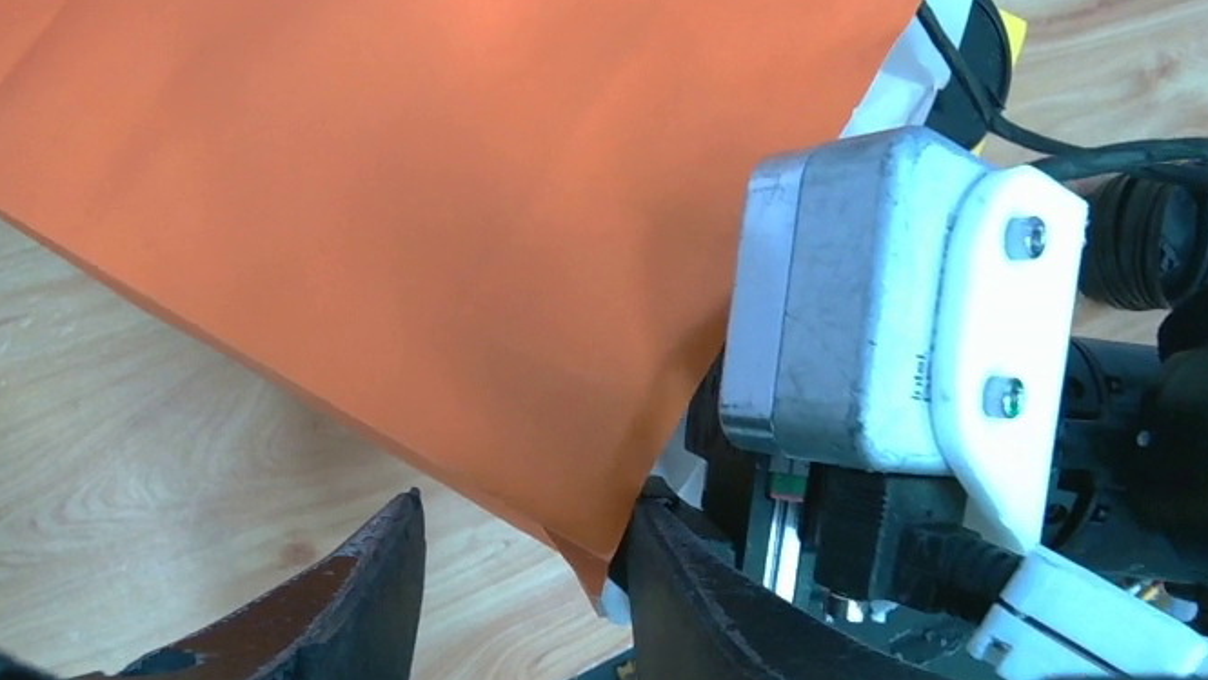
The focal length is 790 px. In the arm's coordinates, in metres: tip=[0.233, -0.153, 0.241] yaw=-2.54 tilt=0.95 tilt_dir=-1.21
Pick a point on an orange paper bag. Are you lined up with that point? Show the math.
Orange paper bag: at (505, 311)
Going straight down, the gripper lands at: (369, 461)
Offset right in the image: about -0.001 m
Offset up in the image: about 0.039 m
Image right, in the arm's axes = (cos(yaw), sin(yaw)) = (cos(-2.54), sin(-2.54)) = (-0.824, -0.566)
Image up, in the arm's axes = (-sin(yaw), cos(yaw)) = (0.566, -0.824)
Move = offset right * image right + offset up * image up = -0.001 * (-0.824, -0.566) + 0.039 * (0.566, -0.824) = (0.023, -0.032) m
Goal = tip + move = (0.233, -0.153) + (0.023, -0.032) = (0.256, -0.185) m
Distance to move = sqrt(0.023^2 + (-0.032)^2) = 0.039 m
Lined up (within 0.02 m)? 0.039 >= 0.02, so no
